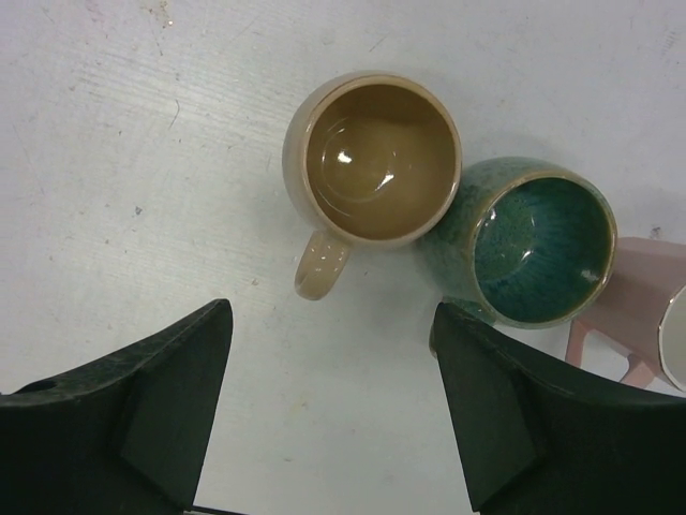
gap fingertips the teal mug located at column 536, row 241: 22 cm
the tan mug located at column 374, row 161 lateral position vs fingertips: right 2 cm
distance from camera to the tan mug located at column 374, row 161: 29 cm
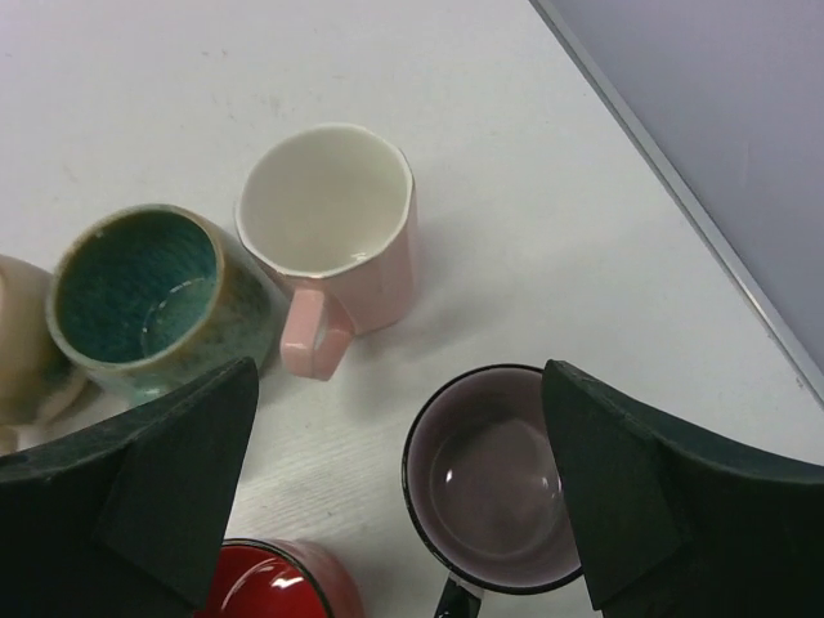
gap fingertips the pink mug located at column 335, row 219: 14 cm
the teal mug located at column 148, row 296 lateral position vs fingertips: left 16 cm
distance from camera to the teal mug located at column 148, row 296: 31 cm
